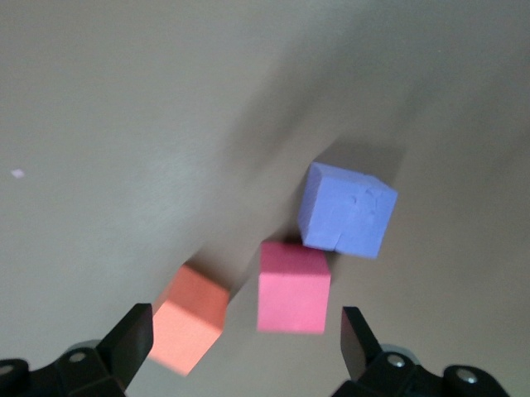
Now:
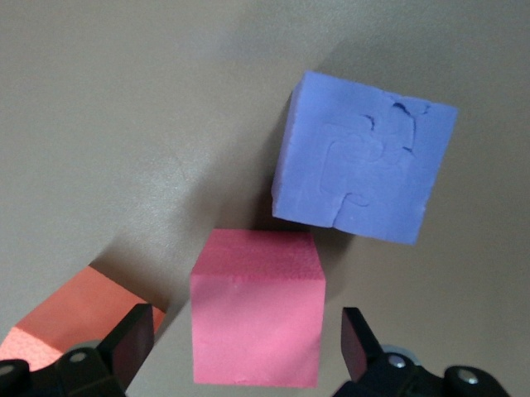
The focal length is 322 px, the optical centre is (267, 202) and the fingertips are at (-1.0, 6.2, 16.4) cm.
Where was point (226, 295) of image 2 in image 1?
[277, 284]
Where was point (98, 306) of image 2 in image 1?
[196, 289]
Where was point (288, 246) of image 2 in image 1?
[308, 255]
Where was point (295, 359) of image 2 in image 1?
[312, 318]
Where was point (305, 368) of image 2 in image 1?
[318, 323]
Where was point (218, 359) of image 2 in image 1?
[271, 317]
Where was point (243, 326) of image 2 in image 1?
[286, 300]
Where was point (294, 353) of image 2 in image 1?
[312, 315]
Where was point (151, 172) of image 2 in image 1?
[224, 208]
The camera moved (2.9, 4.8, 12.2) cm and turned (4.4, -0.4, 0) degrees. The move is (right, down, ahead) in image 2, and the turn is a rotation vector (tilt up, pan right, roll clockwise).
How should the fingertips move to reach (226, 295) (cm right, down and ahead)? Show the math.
Same point in image 1: (277, 284)
Lens distortion: small
Corrected for the turn = (277, 284) rotated by (-4.4, 0.4, 0) degrees = (280, 311)
Shift in x = 280 - 226 = 54 px
Pixels from centre = 280 - 267 = 13 px
Depth = (focal length × move right - pixels from centre × move ahead) / shift = (322 × 2.9 - 13 × 12.2) / 54 = (933.8 - 158.6) / 54 = 775.2 / 54 = 14.4 cm
Right of the camera = (x - centre x) × depth / focal length = (226 - 267) × 14.4 / 322 = -1.8 cm
Down from the camera = (y - centre y) × depth / focal length = (295 - 202) × 14.4 / 322 = 4.2 cm
From the fingertips = (right, down, depth) - fingertips = (-1.8, 4.2, 14.4) - (-1.0, 6.2, 16.4) = (-0.8, -2.0, -2.0) cm
Would the fingertips close on that exact spot? no
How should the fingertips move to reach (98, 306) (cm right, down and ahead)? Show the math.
Same point in image 1: (196, 289)
Lens distortion: small
Corrected for the turn = (196, 289) rotated by (-4.4, 0.4, 0) degrees = (197, 316)
Shift in x = 197 - 98 = 99 px
Pixels from centre = 197 - 267 = -70 px
Depth = (focal length × move right - pixels from centre × move ahead) / shift = (322 × 2.9 - (-70) × 12.2) / 99 = (933.8 - (-854)) / 99 = 1787.8 / 99 = 18.1 cm
Right of the camera = (x - centre x) × depth / focal length = (98 - 267) × 18.1 / 322 = -9.5 cm
Down from the camera = (y - centre y) × depth / focal length = (306 - 202) × 18.1 / 322 = 5.8 cm
From the fingertips = (right, down, depth) - fingertips = (-9.5, 5.8, 18.1) - (-1.0, 6.2, 16.4) = (-8.5, -0.4, 1.7) cm
Would the fingertips close on that exact spot? no
